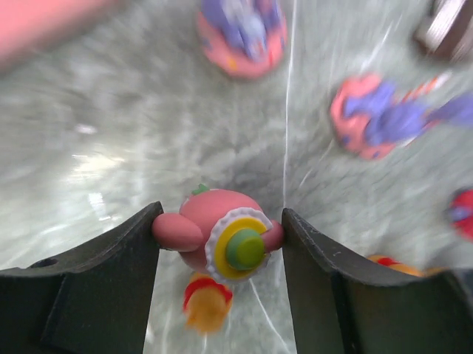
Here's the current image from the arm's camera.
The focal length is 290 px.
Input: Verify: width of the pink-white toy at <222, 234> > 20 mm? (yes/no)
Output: Yes.
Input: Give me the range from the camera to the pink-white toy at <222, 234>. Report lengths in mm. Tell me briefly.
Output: The pink-white toy at <222, 234> sits 121 mm from the camera.
